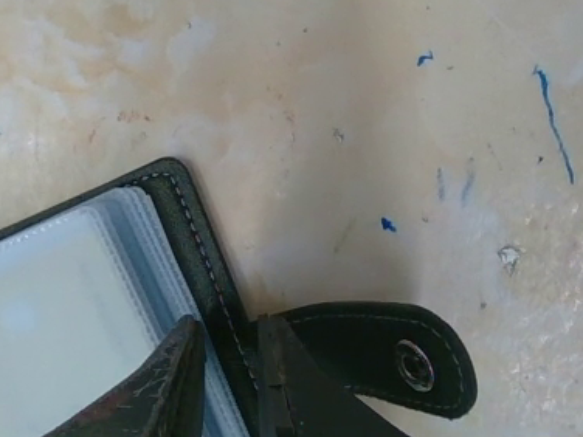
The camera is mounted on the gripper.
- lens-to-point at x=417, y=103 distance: 14.2 cm.
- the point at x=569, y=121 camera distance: 13.8 cm.
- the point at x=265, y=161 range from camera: 14.9 cm.
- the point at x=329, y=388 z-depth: 10.0 cm.
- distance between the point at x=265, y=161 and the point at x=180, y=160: 2.0 cm.
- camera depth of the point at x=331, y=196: 14.7 cm.
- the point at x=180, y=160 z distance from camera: 15.2 cm.
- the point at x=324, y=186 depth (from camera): 14.7 cm.
